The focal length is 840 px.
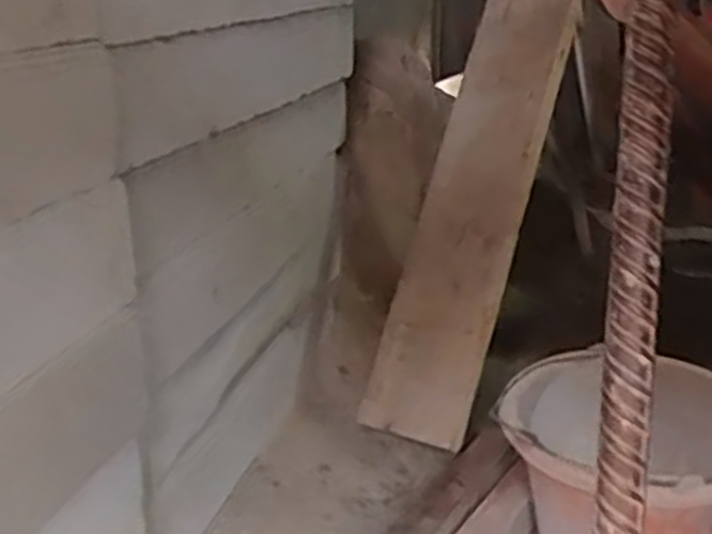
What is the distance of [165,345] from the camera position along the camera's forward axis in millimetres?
764

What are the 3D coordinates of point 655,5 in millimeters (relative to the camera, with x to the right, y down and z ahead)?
(113, -99, 300)

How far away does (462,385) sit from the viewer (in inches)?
37.46

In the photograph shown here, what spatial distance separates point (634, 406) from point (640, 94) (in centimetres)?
11.8

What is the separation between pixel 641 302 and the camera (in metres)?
0.310

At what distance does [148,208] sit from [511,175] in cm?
46.1

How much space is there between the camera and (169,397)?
787mm

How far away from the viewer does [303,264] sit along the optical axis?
1096 millimetres

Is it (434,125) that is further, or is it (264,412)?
(434,125)

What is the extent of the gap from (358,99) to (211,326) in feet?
1.747

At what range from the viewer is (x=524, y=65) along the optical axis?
1.052 m

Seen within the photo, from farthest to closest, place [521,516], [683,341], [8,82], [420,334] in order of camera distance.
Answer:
1. [683,341]
2. [420,334]
3. [521,516]
4. [8,82]

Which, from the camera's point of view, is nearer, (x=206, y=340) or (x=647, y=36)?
(x=647, y=36)

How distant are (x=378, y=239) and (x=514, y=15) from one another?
1.336 ft

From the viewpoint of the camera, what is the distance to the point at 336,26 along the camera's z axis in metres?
1.062

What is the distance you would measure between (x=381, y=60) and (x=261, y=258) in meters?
0.522

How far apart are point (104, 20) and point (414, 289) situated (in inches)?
21.81

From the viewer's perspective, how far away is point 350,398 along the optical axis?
1166mm

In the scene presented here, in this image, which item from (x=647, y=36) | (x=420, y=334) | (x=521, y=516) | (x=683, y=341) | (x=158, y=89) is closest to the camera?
(x=647, y=36)

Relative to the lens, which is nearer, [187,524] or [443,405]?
[187,524]

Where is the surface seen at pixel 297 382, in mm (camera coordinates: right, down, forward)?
(-69, 144, 1111)

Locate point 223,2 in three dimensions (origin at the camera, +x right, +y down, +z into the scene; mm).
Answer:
(-122, -247, 790)

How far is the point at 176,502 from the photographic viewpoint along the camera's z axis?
0.829m
